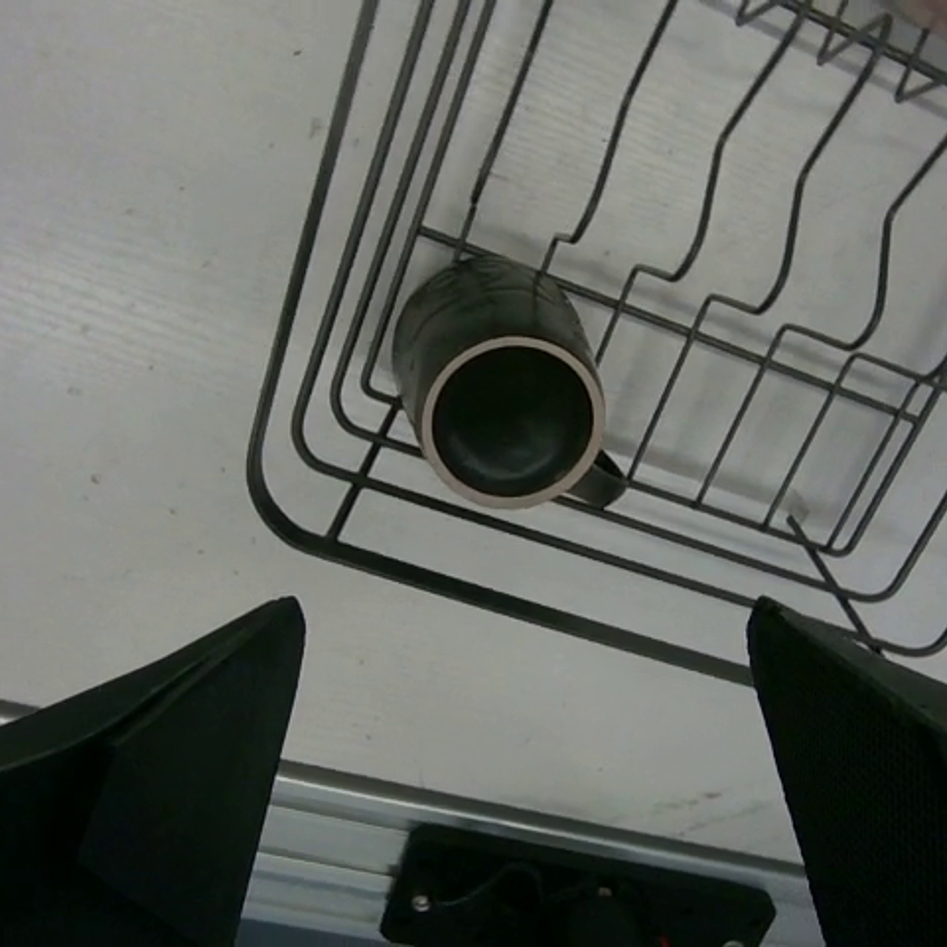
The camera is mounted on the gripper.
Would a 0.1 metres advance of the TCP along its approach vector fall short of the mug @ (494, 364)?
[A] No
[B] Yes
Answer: A
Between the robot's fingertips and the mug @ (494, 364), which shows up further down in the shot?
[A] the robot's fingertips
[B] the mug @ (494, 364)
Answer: A
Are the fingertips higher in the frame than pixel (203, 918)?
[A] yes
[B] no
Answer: A
